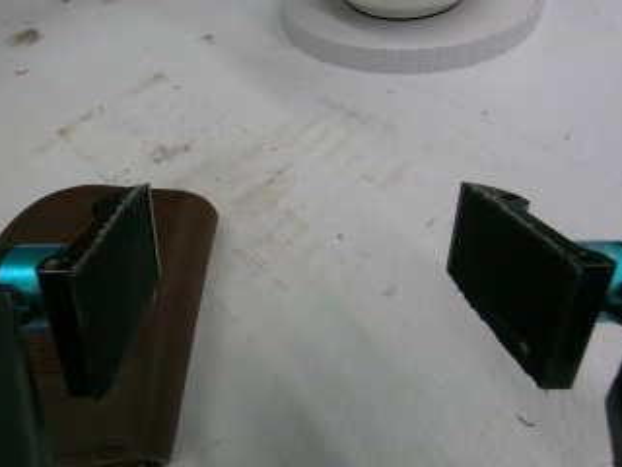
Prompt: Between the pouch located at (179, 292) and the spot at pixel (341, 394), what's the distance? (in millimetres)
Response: ~65 mm

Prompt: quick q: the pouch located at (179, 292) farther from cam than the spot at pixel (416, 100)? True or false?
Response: False

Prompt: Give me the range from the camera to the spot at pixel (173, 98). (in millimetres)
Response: ~248 mm

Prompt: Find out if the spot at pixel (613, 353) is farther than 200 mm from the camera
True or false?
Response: False

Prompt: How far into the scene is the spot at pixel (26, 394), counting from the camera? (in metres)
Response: ~0.049 m

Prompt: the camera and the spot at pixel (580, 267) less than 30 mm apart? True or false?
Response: False

